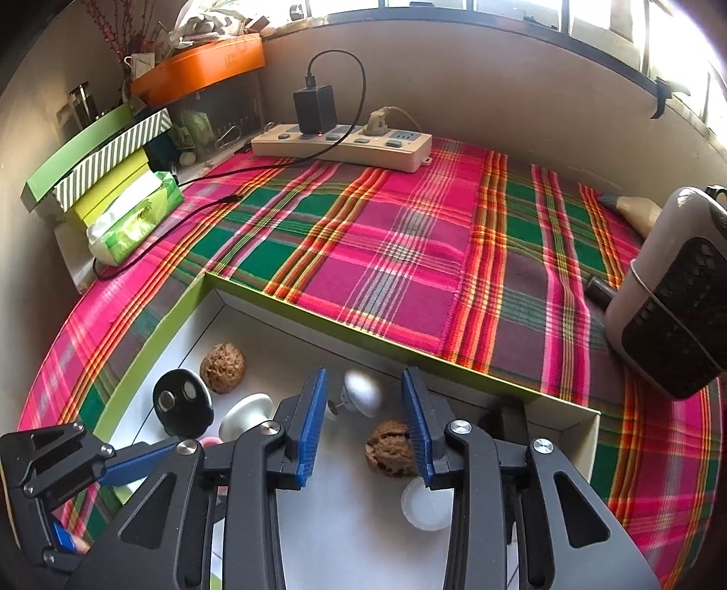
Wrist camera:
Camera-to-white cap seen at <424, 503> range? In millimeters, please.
92 mm
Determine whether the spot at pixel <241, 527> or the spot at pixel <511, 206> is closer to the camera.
the spot at pixel <241, 527>
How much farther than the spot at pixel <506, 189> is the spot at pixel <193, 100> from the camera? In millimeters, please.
41 mm
